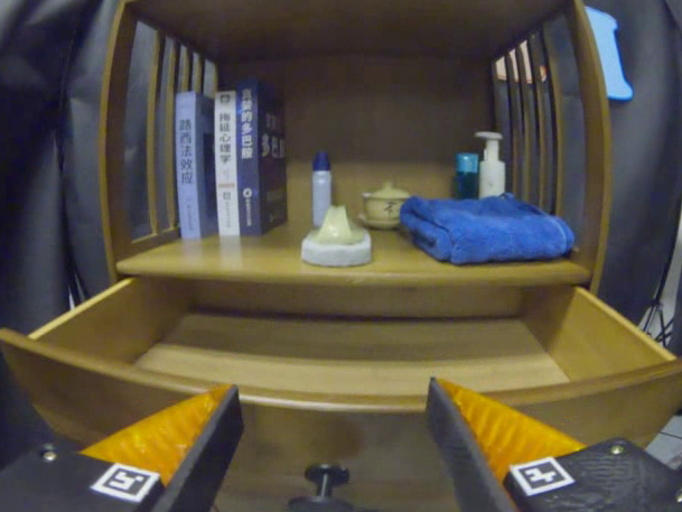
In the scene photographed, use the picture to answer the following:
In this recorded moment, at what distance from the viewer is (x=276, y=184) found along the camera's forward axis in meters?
0.61

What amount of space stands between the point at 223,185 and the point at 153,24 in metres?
0.32

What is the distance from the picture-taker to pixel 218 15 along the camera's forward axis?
1.291 ft

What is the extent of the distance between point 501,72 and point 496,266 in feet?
1.58

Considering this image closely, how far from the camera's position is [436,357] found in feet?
1.30

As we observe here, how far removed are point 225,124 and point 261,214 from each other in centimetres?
17.0

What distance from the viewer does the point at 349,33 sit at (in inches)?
19.63

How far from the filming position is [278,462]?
7.19 inches

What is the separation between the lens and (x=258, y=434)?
176mm

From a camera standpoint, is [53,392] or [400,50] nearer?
[53,392]

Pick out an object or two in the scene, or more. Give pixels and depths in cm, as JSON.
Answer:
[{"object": "countertop", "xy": [206, 262], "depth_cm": 38.8}, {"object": "wooden cabinet", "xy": [349, 1], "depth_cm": 38.0}]

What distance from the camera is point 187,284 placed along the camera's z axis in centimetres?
50.9

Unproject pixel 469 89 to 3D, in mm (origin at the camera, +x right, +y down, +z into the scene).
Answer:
(251, -370, 612)

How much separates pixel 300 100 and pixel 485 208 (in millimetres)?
421

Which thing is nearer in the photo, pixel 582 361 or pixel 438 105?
pixel 582 361

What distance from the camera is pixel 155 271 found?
36.5 centimetres

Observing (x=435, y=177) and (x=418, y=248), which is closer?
(x=418, y=248)

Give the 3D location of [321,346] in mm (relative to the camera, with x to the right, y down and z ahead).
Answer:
(-23, 126, 433)
